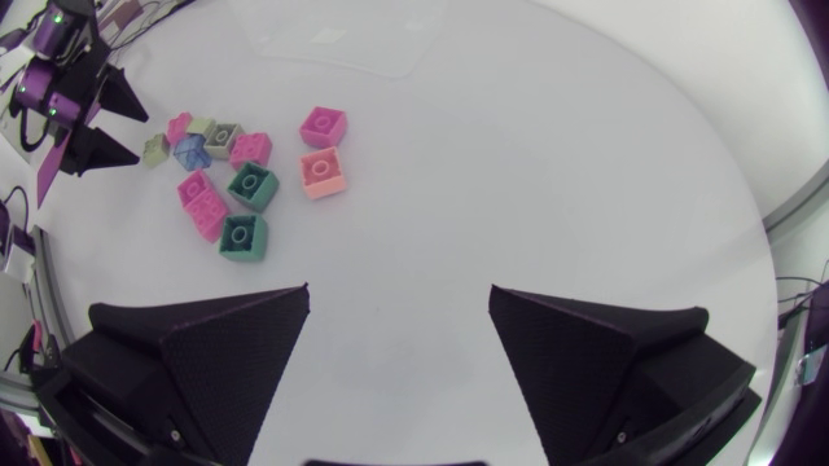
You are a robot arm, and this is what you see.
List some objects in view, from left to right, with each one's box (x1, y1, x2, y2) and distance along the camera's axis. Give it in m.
1. teal toy brick: [142, 133, 170, 168], 0.246 m
2. pink toy brick: [166, 113, 193, 148], 0.256 m
3. blue translucent toy brick: [174, 135, 211, 171], 0.230 m
4. pink toy brick: [177, 168, 214, 208], 0.225 m
5. pink toy brick: [185, 189, 229, 243], 0.208 m
6. teal toy brick: [187, 118, 216, 140], 0.235 m
7. teal toy brick: [205, 123, 244, 159], 0.241 m
8. teal toy brick: [219, 214, 268, 261], 0.195 m
9. teal toy brick: [228, 162, 280, 212], 0.215 m
10. clear plastic sheet: [228, 0, 447, 78], 0.336 m
11. pink toy brick: [229, 133, 272, 171], 0.235 m
12. pink toy brick: [299, 106, 347, 149], 0.241 m
13. pink toy brick: [301, 148, 347, 199], 0.230 m

